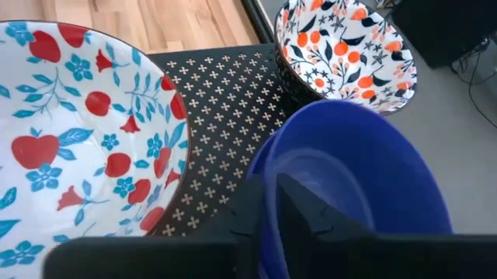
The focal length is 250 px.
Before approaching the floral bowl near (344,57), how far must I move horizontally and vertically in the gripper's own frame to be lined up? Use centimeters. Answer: The gripper should go 8.3 cm right and 4.6 cm up.
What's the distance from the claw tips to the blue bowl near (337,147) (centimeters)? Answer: 6.7 cm from the fingertips.
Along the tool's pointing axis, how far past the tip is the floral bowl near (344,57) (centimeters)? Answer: 15.8 cm ahead.
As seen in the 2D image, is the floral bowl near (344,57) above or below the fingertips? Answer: In the 2D image, the floral bowl near (344,57) is above the fingertips.
